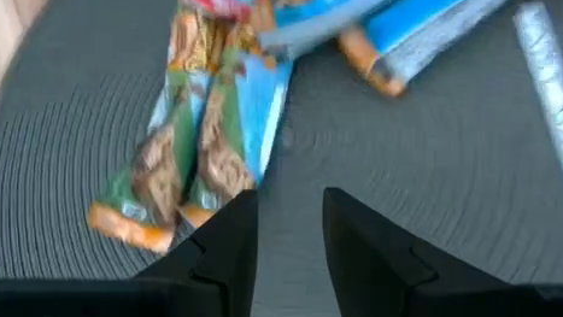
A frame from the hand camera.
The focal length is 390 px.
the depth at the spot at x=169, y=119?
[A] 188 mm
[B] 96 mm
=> A
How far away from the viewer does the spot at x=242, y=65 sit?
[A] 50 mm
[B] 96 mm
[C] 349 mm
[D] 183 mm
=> D
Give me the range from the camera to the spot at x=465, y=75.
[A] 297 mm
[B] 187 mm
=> B
